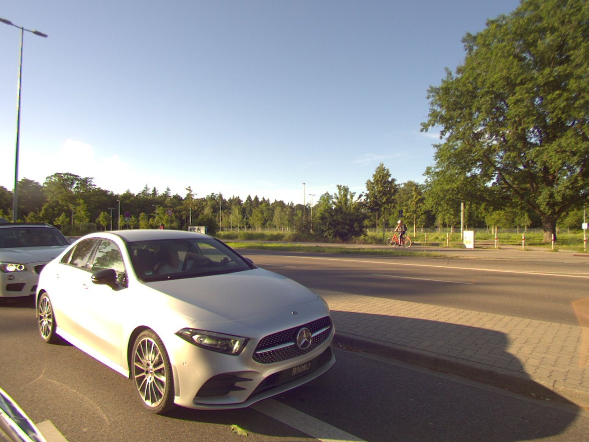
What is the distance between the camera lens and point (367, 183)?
3163 centimetres

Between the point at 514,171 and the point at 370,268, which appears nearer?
the point at 370,268

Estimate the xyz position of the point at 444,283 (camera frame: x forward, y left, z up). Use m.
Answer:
(9.23, -3.76, -1.53)

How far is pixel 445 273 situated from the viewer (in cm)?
1107

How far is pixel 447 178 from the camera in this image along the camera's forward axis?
3395 centimetres

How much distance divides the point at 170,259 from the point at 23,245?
5.21 m

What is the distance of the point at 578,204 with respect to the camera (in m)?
32.7

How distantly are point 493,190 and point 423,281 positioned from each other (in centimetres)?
2949

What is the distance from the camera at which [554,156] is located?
81.4 ft

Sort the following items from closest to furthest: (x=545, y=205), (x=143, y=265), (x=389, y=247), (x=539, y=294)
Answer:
1. (x=143, y=265)
2. (x=539, y=294)
3. (x=389, y=247)
4. (x=545, y=205)

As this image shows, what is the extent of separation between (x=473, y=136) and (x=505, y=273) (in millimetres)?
24565

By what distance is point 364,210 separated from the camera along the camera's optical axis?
3187 centimetres

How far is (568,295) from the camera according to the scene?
24.6 ft

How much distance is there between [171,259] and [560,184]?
108 ft

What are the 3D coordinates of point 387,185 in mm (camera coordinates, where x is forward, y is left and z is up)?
(30580, -7772, 2894)

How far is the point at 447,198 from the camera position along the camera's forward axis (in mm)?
34151

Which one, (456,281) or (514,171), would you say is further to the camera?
(514,171)

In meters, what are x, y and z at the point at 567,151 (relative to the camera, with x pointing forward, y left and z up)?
(28.22, -21.03, 5.20)

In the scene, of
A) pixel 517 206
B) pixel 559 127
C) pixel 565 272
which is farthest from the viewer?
pixel 517 206

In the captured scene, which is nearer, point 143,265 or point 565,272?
point 143,265

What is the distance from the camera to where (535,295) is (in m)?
7.52

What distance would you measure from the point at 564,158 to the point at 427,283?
2123cm

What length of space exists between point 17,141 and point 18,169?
1503mm
